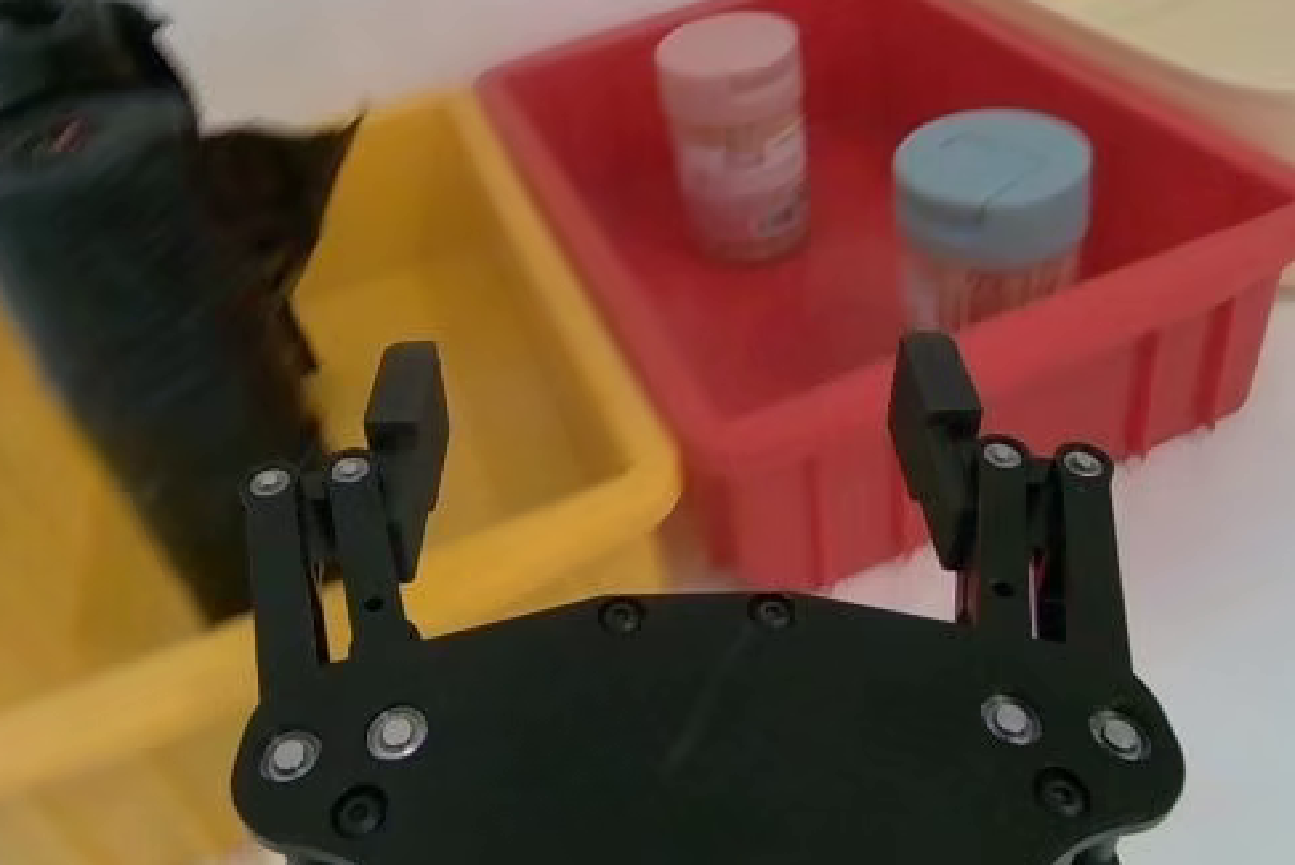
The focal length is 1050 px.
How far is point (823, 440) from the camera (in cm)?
23.7
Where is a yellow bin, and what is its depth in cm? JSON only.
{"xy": [35, 605], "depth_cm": 28.2}
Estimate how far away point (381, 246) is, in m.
0.425
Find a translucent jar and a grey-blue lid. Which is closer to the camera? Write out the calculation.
Translucent jar: at (732, 86), depth ≈ 35.8 cm
Grey-blue lid: at (993, 184), depth ≈ 27.5 cm
Comparison: 27.5 < 35.8
Closer to the camera: grey-blue lid
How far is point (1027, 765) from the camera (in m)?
0.099
